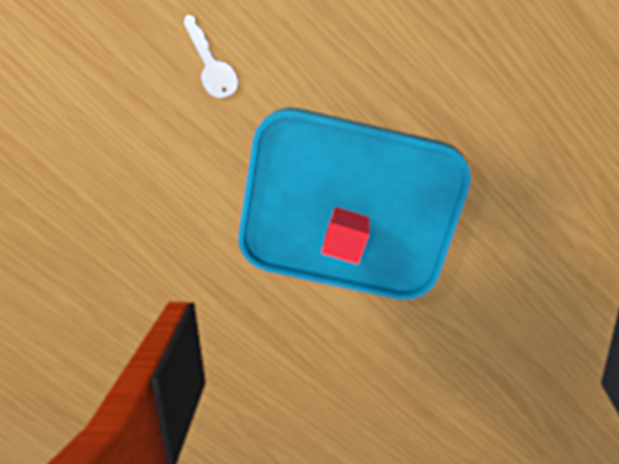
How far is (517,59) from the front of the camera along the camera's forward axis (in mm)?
343

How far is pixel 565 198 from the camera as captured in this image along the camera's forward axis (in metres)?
0.385

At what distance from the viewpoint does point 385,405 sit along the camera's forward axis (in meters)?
0.503

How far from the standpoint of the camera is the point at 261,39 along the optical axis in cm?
35.9

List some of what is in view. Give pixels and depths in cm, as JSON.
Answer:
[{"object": "key", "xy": [214, 68], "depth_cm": 36.9}, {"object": "tray", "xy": [357, 179], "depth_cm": 39.6}, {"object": "block", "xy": [346, 235], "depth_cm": 38.7}]

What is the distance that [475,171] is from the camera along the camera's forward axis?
15.11 inches

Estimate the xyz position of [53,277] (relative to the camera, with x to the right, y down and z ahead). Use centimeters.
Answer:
(-21.4, 3.7, 47.6)

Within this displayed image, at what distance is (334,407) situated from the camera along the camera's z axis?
1.675ft

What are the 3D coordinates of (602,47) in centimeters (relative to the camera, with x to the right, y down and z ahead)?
(19.7, -12.3, 33.1)

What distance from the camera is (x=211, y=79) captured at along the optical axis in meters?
0.373

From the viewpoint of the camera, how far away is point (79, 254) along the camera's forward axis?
462 millimetres
